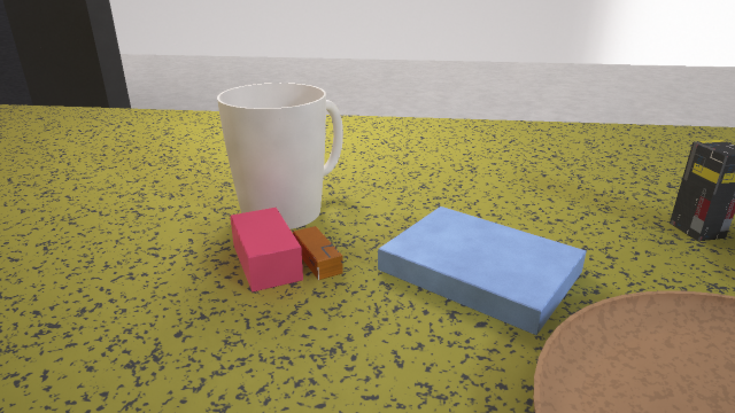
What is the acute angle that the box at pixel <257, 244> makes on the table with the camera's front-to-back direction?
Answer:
23 deg
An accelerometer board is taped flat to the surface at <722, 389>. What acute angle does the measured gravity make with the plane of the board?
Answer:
90 deg
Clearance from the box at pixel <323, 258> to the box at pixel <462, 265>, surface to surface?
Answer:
0.028 metres
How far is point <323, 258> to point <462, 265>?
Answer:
0.105 metres
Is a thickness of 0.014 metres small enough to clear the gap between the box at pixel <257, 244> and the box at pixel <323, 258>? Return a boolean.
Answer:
False
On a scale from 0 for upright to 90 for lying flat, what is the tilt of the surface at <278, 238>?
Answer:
90 deg
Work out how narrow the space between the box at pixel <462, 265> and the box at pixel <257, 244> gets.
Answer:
0.060 metres
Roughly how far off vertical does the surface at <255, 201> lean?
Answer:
6 deg
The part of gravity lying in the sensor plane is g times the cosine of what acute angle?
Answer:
26 deg
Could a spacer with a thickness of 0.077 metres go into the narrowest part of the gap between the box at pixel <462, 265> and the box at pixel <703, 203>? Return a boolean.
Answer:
True
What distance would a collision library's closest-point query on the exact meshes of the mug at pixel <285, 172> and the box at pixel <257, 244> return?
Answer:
0.011 metres
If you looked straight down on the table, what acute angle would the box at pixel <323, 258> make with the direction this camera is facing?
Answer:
27 deg
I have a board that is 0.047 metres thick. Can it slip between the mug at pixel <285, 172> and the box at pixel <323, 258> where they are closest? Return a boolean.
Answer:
False
